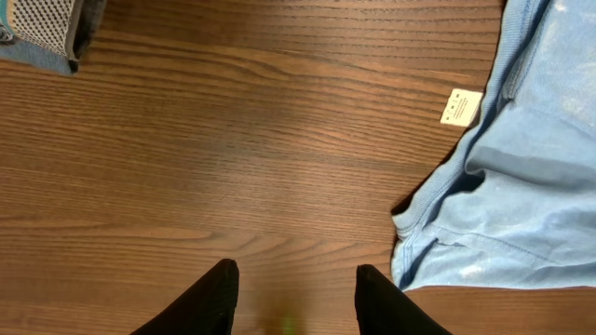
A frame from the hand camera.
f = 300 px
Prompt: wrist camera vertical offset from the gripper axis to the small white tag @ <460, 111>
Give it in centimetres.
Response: up: 1.2

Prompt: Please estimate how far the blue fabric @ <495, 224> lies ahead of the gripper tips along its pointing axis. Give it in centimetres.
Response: 15.3

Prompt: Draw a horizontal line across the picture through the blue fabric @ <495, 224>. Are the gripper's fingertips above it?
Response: no

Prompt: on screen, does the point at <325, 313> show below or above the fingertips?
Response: below

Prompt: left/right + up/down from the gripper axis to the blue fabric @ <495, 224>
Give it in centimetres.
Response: right: 18.0; down: 9.5

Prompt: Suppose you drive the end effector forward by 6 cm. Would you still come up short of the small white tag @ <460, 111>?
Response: yes

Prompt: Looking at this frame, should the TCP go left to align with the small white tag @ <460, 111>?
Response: no

